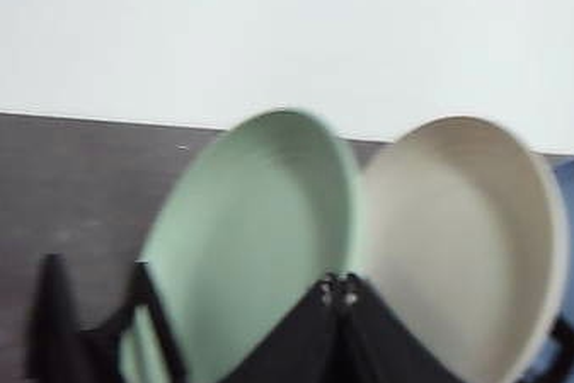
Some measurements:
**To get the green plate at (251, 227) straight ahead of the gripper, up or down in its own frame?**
Down.

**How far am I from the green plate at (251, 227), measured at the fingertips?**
0.338 meters.

